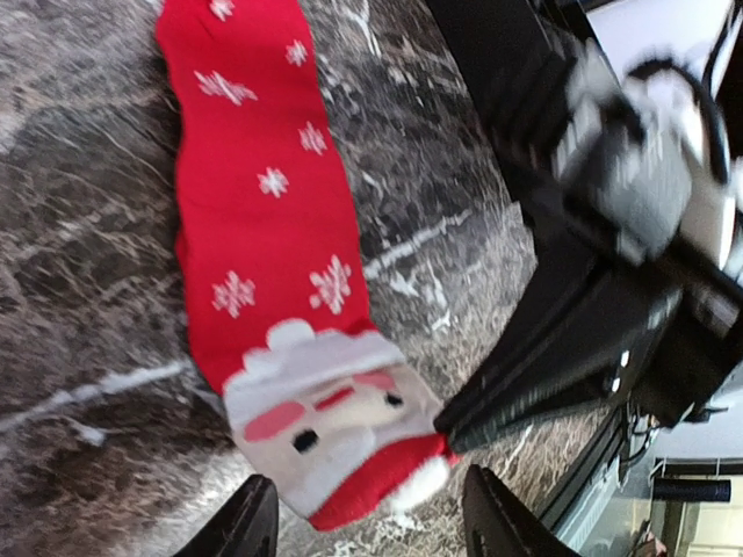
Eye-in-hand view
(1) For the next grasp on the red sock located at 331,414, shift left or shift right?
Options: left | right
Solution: left
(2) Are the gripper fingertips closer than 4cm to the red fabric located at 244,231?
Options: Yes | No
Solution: No
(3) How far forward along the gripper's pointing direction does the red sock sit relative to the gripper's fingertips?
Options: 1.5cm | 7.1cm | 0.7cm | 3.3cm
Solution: 3.3cm
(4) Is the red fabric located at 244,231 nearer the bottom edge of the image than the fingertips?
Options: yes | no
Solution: no
